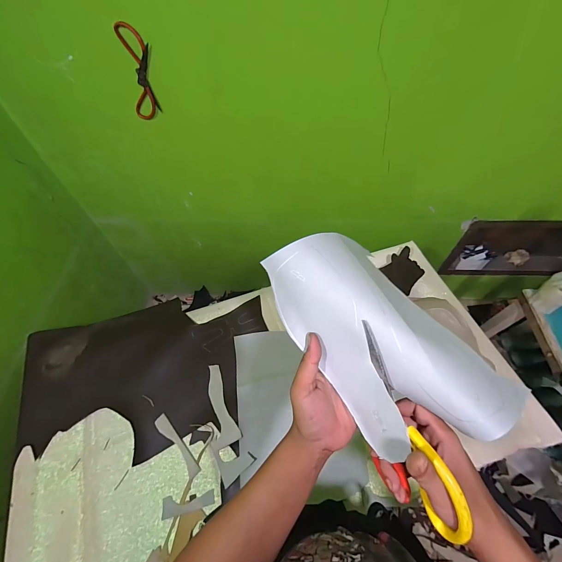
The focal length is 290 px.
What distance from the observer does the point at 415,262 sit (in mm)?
868

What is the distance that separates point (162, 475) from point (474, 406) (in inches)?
26.05

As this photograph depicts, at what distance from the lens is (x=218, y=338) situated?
81.7 centimetres

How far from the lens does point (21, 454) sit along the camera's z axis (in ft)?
2.18

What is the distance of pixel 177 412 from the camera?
0.72 meters

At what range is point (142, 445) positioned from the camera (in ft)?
2.23

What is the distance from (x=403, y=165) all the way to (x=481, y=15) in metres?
0.38

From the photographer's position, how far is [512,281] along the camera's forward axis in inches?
58.33

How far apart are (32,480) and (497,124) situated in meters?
1.47

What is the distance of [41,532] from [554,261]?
2.06 meters

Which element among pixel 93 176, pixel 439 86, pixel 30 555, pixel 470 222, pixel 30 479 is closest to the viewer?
pixel 30 555

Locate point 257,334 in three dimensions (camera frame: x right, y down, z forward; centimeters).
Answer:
(-6.3, 14.0, 77.6)

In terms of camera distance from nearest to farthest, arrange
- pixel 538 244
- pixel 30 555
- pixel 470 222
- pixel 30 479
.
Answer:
pixel 30 555 → pixel 30 479 → pixel 470 222 → pixel 538 244

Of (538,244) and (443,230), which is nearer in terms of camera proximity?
(443,230)

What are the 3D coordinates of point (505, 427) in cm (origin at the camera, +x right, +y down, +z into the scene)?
(22.1, 14.4, 28.9)

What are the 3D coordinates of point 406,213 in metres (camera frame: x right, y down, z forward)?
(0.484, -0.259, 1.138)

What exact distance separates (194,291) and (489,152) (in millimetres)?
1411

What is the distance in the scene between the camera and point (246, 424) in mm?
691

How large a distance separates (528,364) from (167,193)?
1.50 metres

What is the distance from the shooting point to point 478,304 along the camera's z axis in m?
1.59

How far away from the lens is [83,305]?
1.16 m

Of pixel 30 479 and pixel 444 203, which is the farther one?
pixel 444 203

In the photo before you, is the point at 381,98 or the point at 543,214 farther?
the point at 543,214
